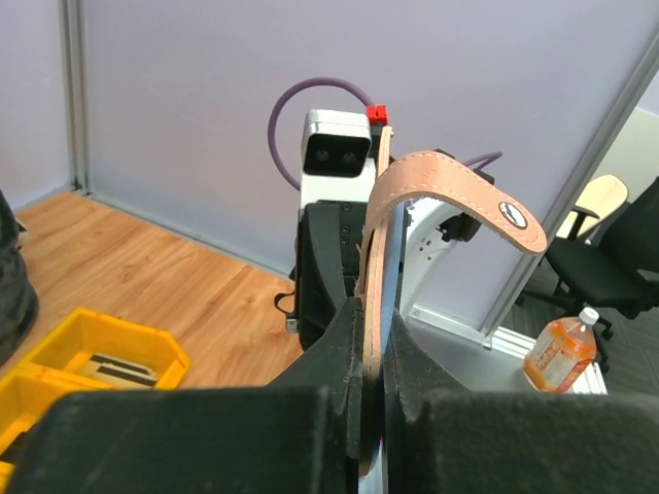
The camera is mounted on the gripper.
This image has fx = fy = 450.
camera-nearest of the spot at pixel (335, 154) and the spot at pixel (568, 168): The spot at pixel (335, 154).
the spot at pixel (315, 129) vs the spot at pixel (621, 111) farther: The spot at pixel (621, 111).
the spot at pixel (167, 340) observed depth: 27.2 in.
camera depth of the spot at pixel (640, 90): 26.5 in.
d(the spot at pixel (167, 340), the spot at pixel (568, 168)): 29.2 in.
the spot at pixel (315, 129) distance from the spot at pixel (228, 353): 23.2 in.
